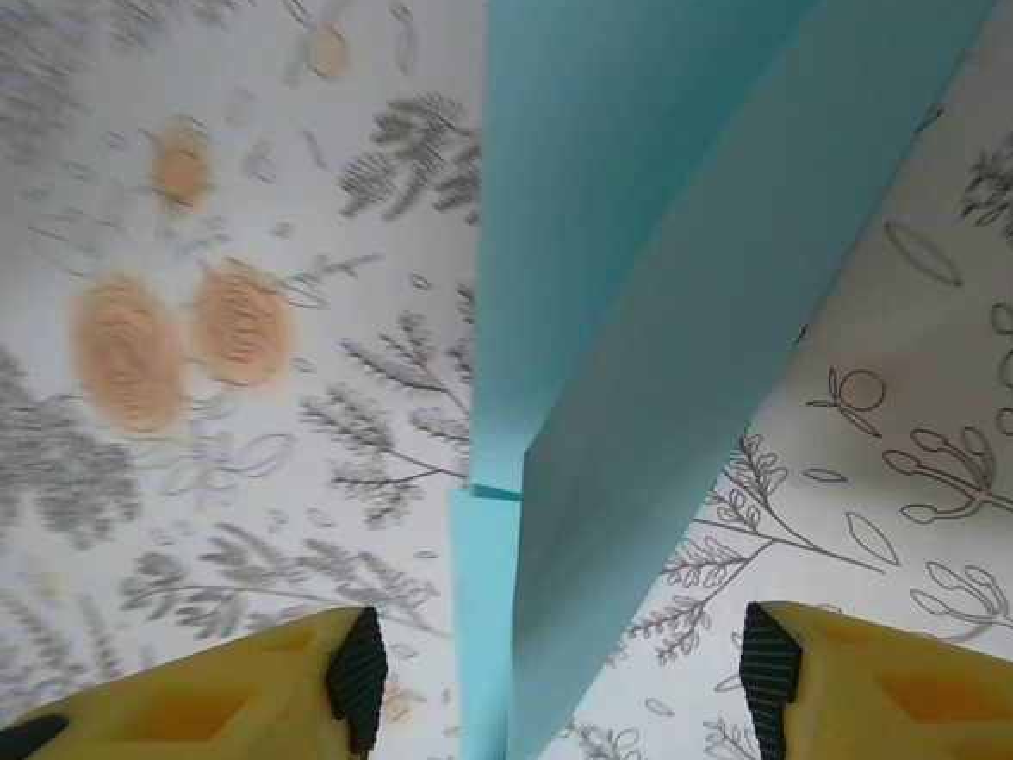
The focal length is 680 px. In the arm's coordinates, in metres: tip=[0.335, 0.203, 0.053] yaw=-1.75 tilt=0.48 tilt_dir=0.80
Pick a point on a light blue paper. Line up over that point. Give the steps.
Light blue paper: at (622, 68)
Where the gripper would land: (643, 529)
Gap right in the image ≈ -0.003 m
Gap up in the image ≈ 0.083 m
Image right, in the arm's axes = (cos(yaw), sin(yaw)) = (cos(-1.75), sin(-1.75)) = (-0.178, -0.984)
Image up, in the arm's axes = (-sin(yaw), cos(yaw)) = (0.984, -0.178)
Move = gap right × image right + gap up × image up = -0.003 × (-0.178, -0.984) + 0.083 × (0.984, -0.178) = (0.082, -0.012) m
New position = tip + move = (0.335, 0.203) + (0.082, -0.012) = (0.417, 0.191) m
Distance to move = √(0.082² + (-0.012)²) = 0.083 m
Lined up before moving (within 0.02 m)? 0.083 ≥ 0.02, so no
